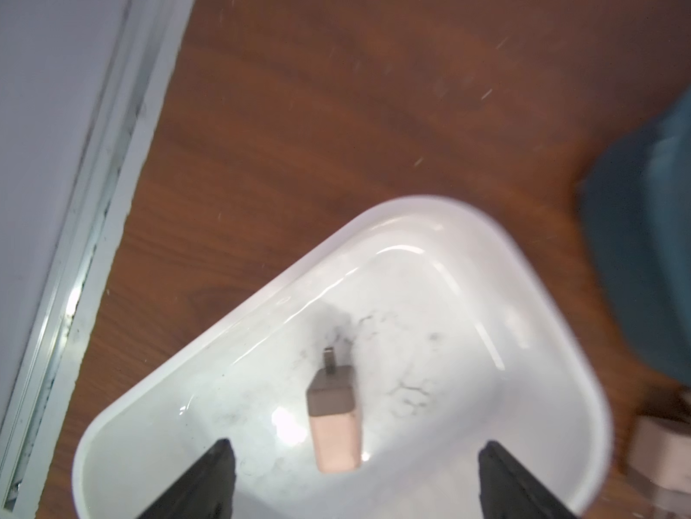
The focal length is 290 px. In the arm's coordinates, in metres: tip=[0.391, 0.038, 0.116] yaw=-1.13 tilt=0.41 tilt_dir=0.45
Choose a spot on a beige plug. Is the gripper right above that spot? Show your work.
Beige plug: pixel (331, 393)
Going straight down, the gripper lands at: (353, 341)
Error right in the image ≈ -0.013 m
Error up in the image ≈ -0.020 m
Image right, in the arm's axes = (cos(yaw), sin(yaw)) = (cos(-1.13), sin(-1.13)) = (0.427, -0.904)
Image up, in the arm's axes = (-sin(yaw), cos(yaw)) = (0.904, 0.427)
Move = error right · image right + error up · image up = -0.013 · (0.427, -0.904) + (-0.020) · (0.904, 0.427) = (-0.024, 0.003) m
New position = tip + move = (0.391, 0.038) + (-0.024, 0.003) = (0.367, 0.041) m
Distance to move = √((-0.024)² + 0.003²) = 0.024 m
Lined up (within 0.02 m)? 0.024 ≥ 0.02, so no
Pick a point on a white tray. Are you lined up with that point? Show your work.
White tray: pixel (420, 290)
Going straight down, the gripper lands at: (353, 341)
Error right in the image ≈ 0.044 m
Error up in the image ≈ 0.031 m
Image right, in the arm's axes = (cos(yaw), sin(yaw)) = (cos(-1.13), sin(-1.13)) = (0.427, -0.904)
Image up, in the arm's axes = (-sin(yaw), cos(yaw)) = (0.904, 0.427)
Move = error right · image right + error up · image up = 0.044 · (0.427, -0.904) + 0.031 · (0.904, 0.427) = (0.047, -0.027) m
New position = tip + move = (0.391, 0.038) + (0.047, -0.027) = (0.438, 0.011) m
Distance to move = √(0.047² + (-0.027)²) = 0.054 m
Lined up (within 0.02 m)? 0.054 ≥ 0.02, so no
